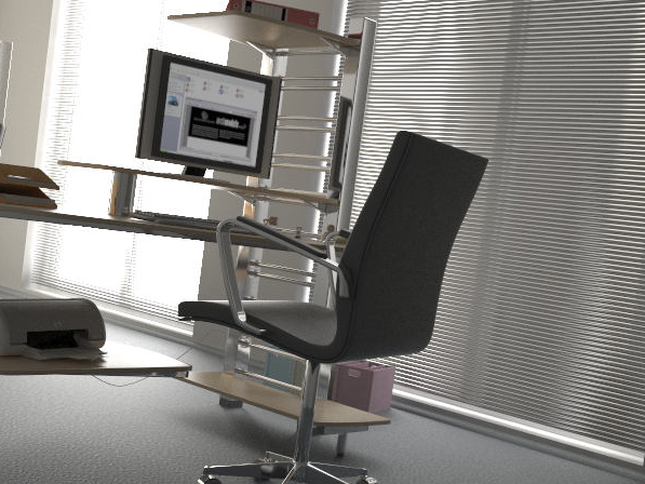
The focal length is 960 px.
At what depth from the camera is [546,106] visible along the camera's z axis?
4.03 metres

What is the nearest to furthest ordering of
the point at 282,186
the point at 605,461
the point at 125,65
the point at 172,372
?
the point at 172,372 → the point at 605,461 → the point at 282,186 → the point at 125,65

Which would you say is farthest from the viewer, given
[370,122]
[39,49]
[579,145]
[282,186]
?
[39,49]

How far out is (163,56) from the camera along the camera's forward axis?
3353 mm

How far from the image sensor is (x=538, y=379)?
3.95 metres

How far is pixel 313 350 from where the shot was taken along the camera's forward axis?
240 centimetres

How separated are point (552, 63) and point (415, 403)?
1613mm

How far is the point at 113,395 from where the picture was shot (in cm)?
388

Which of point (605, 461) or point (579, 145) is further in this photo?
point (579, 145)

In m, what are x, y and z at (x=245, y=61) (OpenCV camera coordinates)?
(-0.42, -0.99, 5.35)

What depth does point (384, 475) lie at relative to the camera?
3.12 meters

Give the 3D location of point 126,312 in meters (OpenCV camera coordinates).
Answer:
(-1.25, 0.46, 6.23)

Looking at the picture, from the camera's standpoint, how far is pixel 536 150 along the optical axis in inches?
160

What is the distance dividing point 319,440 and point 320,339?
3.76 feet

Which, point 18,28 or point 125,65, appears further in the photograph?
point 18,28

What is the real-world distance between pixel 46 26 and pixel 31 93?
0.48 m

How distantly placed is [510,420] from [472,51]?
1662mm

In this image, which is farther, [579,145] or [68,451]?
[579,145]

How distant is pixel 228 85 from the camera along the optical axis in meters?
3.49

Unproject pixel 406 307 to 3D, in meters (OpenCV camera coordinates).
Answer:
(0.23, 0.18, 2.59)

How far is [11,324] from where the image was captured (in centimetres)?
287

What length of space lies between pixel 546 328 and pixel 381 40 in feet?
5.55

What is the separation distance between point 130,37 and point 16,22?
1.23 meters
